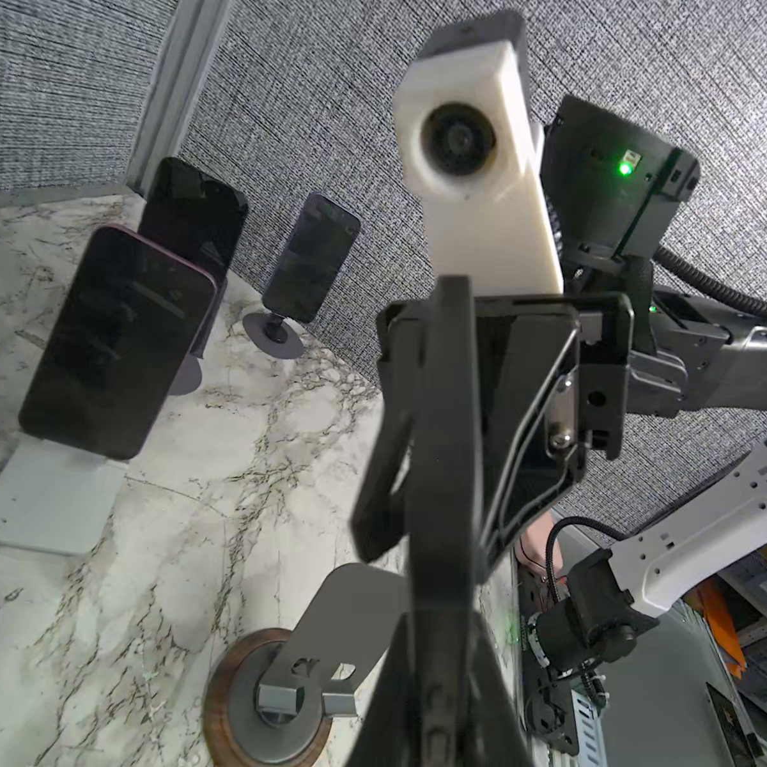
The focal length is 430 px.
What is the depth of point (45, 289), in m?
0.41
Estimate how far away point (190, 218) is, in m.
0.36
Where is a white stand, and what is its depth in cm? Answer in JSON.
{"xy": [46, 506], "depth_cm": 29.1}
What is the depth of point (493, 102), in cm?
11.6
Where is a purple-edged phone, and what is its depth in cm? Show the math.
Location: (117, 346)
Endpoints: (82, 449), (163, 247)
Size in the image = sqrt((163 - 82)^2 + (449 - 247)^2) = 218 px
Actual size: about 14.8 cm
Depth = focal length * actual size / size in the image = 430 * 14.8 / 218 = 29.2 cm
